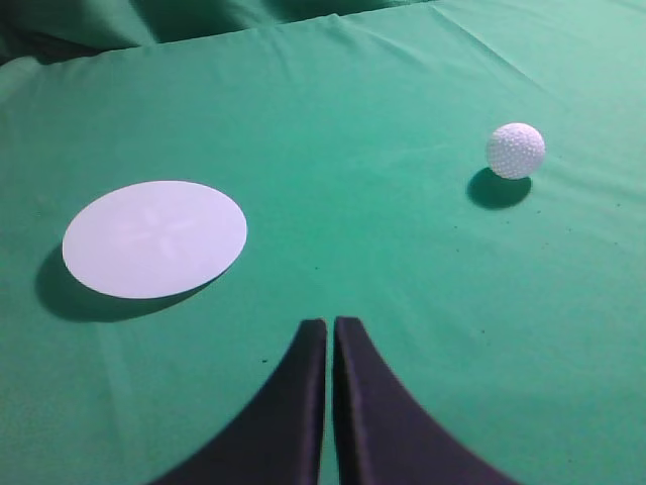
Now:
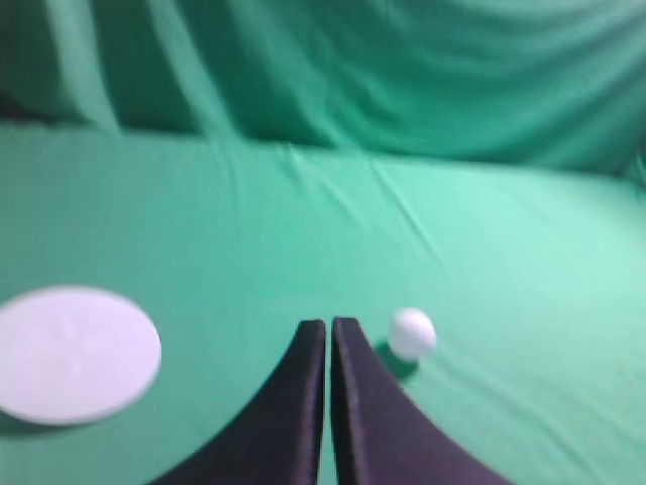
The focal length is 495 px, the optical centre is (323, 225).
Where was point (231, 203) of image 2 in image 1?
[285, 81]
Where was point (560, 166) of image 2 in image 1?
out of view
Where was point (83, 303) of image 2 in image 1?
[157, 195]
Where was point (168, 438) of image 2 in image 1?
[270, 295]
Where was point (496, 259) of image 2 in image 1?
[601, 62]
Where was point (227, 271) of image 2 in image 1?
[295, 141]
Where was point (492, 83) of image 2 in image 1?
out of view
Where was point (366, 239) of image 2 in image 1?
[441, 79]
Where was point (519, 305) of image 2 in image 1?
[641, 101]
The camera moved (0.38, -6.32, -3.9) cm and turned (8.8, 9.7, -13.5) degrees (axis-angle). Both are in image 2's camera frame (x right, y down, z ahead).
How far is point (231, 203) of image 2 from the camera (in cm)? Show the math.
In image 1: (285, 81)
Lens distortion: small
With the camera's turn undone = (285, 81) rotated by (-8.8, -9.7, 13.5) degrees = (228, 143)
Shift in y = 143 - 203 = -60 px
Pixels from centre = 143 - 225 = -82 px
Depth = (focal length * move down - pixels from centre * move ahead) / shift = (495 * (-6.32) - (-82) * (-3.9)) / (-60) = (-3128.4 - 319.8) / (-60) = -3448.2 / (-60) = 57.5 cm
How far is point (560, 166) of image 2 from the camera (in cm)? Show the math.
In image 1: out of view, so can't triangulate
Depth: about 92.9 cm
